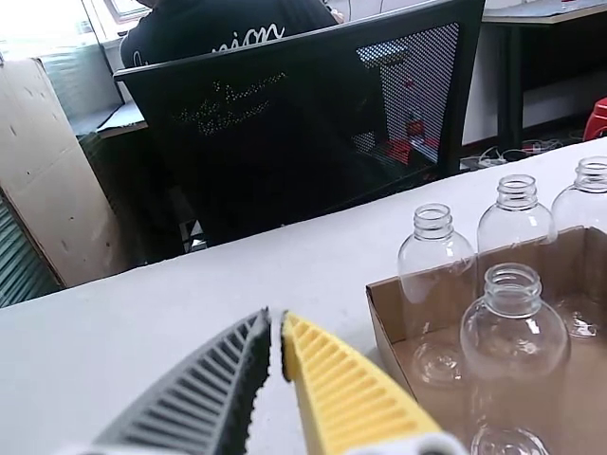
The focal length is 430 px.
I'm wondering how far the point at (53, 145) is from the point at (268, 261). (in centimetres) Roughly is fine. 134 centimetres
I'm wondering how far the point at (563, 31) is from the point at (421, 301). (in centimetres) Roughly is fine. 251 centimetres
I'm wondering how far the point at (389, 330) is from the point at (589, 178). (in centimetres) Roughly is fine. 16 centimetres
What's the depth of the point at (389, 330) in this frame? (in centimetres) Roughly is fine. 31 centimetres
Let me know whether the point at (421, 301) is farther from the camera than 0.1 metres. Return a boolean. True
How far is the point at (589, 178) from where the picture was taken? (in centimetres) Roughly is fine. 24 centimetres
